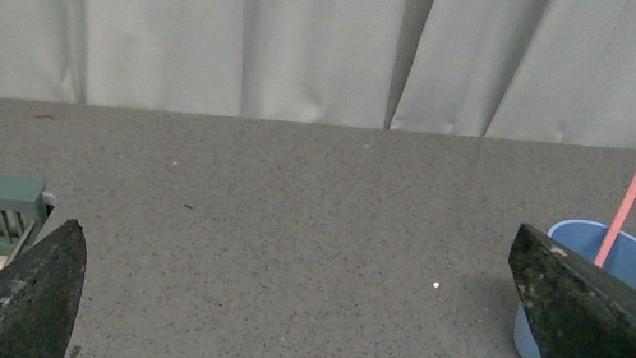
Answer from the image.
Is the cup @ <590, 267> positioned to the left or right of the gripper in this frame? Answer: right
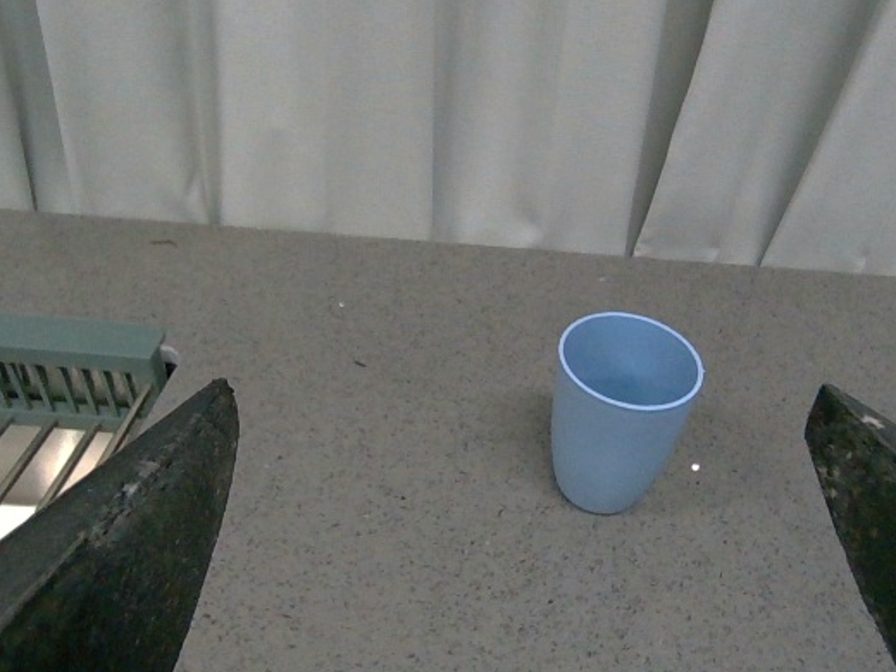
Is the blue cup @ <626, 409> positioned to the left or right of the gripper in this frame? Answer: right
